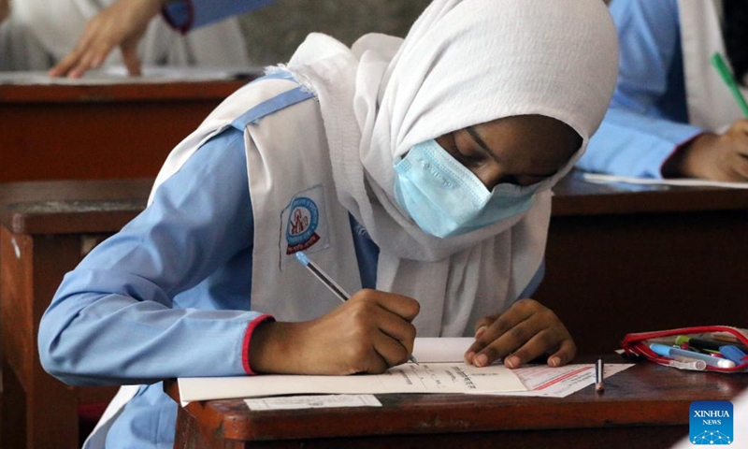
When the white sticker on desk and the blue surgical face mask are compared by camera distance, the farther is the blue surgical face mask.
When the answer sheet at pixel (357,382) and the point at (626,236) are compared by camera distance, the farther is the point at (626,236).
The distance of the ballpoint pen at pixel (329,282) from the white sticker on desk at pixel (312,401) is about 0.30 metres.
